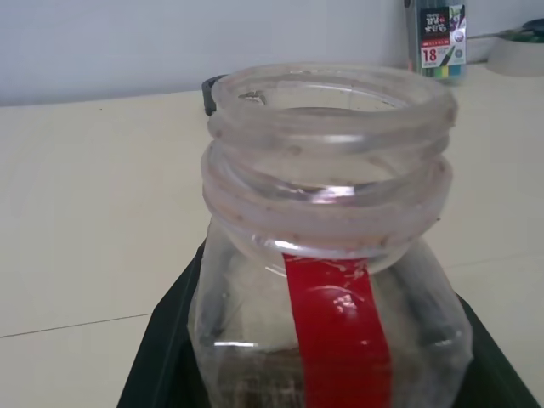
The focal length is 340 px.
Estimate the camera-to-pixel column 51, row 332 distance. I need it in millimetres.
Maybe 199 millimetres.
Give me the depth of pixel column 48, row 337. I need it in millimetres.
197 millimetres or so.
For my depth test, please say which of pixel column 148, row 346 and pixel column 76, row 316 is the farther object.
Pixel column 76, row 316 sits farther back.
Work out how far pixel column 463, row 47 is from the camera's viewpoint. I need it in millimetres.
436 millimetres from the camera.
